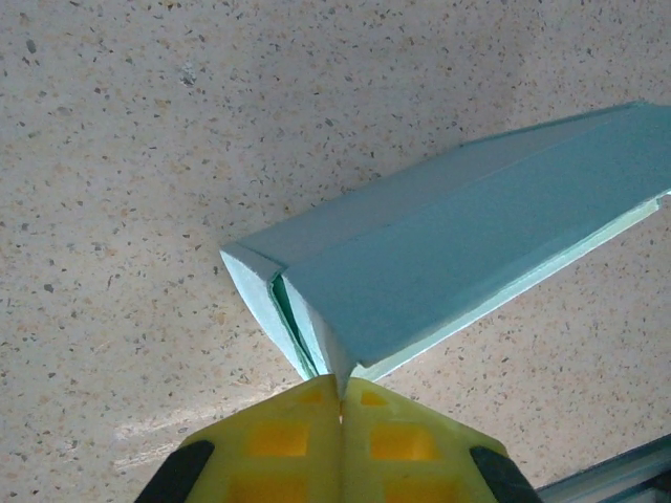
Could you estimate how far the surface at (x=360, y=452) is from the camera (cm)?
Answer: 6
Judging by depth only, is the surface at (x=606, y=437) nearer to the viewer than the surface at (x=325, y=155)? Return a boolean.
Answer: False
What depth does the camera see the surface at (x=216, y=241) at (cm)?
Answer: 20
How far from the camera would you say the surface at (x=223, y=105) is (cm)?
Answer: 20
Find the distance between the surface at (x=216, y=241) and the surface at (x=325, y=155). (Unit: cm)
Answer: 7
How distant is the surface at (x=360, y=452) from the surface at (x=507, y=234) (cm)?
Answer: 8
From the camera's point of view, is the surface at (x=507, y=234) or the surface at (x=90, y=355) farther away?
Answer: surface at (x=90, y=355)
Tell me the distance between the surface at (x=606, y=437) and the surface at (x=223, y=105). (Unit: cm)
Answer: 34
